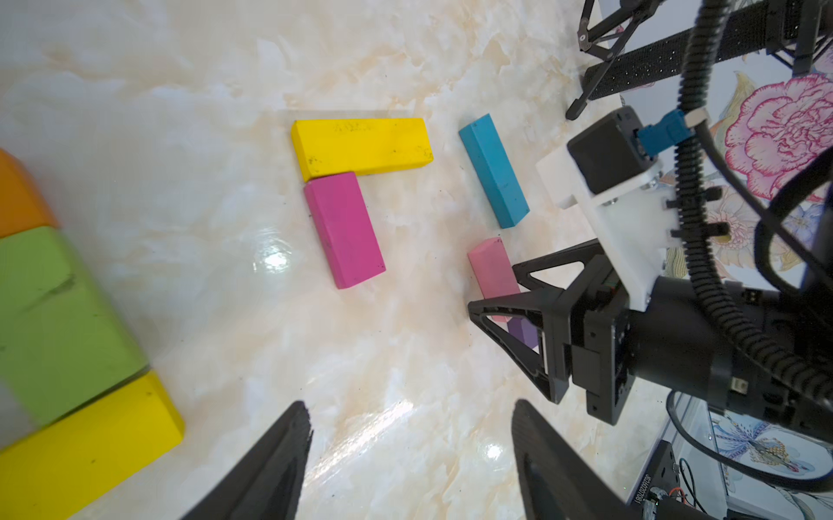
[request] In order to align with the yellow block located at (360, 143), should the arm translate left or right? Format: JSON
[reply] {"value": "left"}
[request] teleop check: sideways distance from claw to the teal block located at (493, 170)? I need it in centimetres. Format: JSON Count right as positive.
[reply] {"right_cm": 6.8}
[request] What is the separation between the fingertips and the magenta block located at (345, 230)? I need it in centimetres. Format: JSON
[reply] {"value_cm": 10.3}
